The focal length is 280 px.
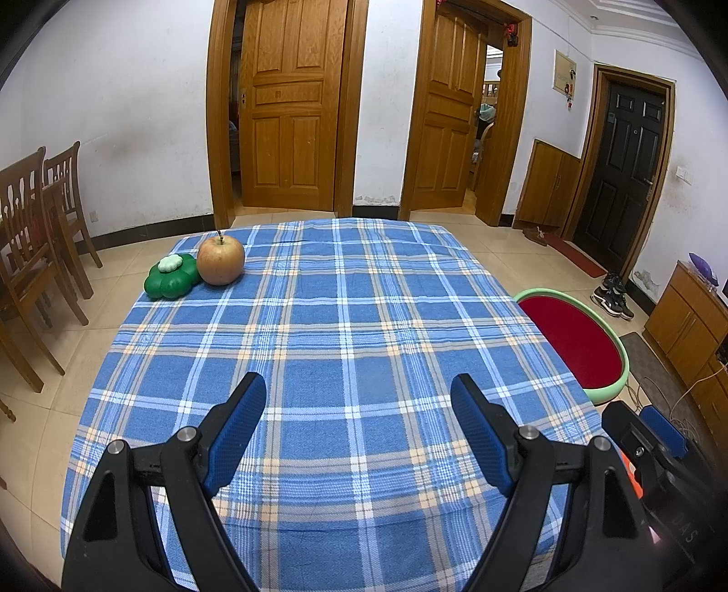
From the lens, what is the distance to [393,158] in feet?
5.73

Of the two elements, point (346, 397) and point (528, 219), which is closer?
point (346, 397)

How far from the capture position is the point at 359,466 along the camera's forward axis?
0.18 metres

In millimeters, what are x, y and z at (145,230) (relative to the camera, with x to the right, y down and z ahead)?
(-1609, -527, 1588)

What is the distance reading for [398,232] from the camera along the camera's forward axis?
512 mm

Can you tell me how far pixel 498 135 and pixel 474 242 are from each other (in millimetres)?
1027

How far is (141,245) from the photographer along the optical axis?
62.17 inches

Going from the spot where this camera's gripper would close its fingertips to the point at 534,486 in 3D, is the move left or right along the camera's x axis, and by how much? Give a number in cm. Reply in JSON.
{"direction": "right", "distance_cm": 4.3}

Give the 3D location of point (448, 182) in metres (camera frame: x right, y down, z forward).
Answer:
(0.814, -1.095, 2.329)

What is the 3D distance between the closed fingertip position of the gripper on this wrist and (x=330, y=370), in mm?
134

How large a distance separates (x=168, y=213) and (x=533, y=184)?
300.0cm

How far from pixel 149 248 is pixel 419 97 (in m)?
2.14

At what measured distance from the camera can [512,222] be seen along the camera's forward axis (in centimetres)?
228.2

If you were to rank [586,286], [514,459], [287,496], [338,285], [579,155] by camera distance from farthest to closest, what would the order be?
1. [579,155]
2. [586,286]
3. [338,285]
4. [287,496]
5. [514,459]

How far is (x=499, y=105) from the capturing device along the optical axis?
5.651 ft

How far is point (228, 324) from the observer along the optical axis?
294 mm

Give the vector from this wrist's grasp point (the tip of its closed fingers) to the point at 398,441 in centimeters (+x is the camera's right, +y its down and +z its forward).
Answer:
(3.1, 7.7, 7.3)

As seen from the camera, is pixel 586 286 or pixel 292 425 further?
pixel 586 286

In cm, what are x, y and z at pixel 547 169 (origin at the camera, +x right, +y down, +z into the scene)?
(170.1, -120.4, 192.5)

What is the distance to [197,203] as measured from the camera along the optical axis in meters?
1.62

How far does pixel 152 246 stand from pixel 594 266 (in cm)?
368.3

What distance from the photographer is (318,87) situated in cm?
152.5

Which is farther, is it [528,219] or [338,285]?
[528,219]

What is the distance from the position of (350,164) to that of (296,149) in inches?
18.45

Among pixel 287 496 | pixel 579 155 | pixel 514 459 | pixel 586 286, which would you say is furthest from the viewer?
pixel 579 155

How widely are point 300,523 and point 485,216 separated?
8.681ft

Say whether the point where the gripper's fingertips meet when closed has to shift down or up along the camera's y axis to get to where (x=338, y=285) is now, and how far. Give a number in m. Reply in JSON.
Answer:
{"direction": "up", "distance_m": 0.055}
